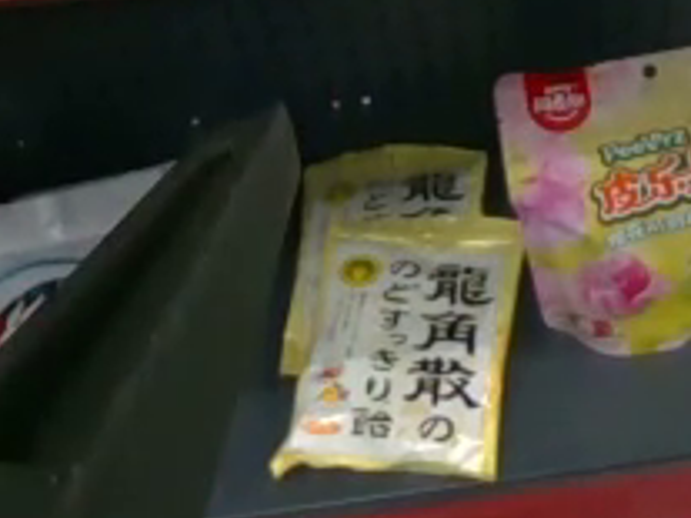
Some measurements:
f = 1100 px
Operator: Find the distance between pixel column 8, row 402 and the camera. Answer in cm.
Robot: 9.3
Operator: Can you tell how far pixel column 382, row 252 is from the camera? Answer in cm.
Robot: 77.3
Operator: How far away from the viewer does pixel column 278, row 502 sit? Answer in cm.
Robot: 68.8
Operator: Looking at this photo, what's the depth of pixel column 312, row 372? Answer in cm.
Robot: 71.9
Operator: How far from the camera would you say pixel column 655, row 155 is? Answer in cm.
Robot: 60.4
